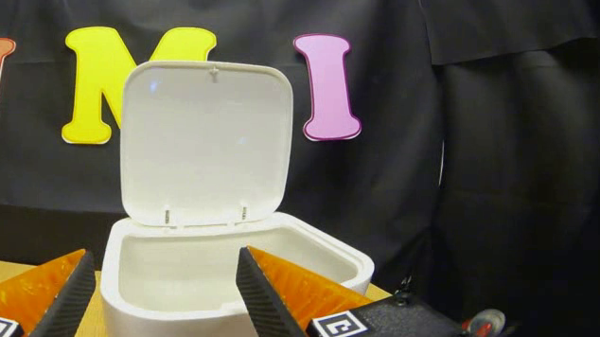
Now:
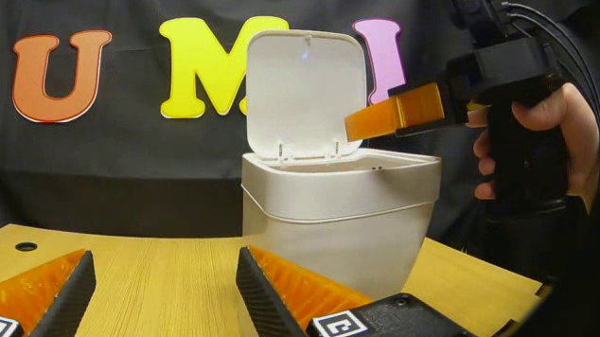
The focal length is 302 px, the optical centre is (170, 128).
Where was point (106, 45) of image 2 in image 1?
[8, 56]
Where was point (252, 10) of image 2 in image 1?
[175, 20]
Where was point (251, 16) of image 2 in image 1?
[173, 27]
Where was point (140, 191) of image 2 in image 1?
[38, 222]
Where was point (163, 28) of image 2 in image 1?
[69, 39]
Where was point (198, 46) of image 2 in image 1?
[107, 61]
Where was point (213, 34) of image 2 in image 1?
[126, 47]
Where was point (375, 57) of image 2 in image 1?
[315, 78]
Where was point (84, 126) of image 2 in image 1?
out of view
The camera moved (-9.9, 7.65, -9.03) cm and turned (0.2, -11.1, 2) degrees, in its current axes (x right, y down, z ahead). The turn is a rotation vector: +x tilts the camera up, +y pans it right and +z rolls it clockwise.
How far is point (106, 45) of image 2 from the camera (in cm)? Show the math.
Same point in image 1: (8, 56)
Lens distortion: too large to triangulate
Depth ≈ 84.4 cm
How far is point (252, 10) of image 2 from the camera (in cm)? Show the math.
Same point in image 1: (175, 20)
Lens distortion: too large to triangulate
Depth ≈ 81.7 cm
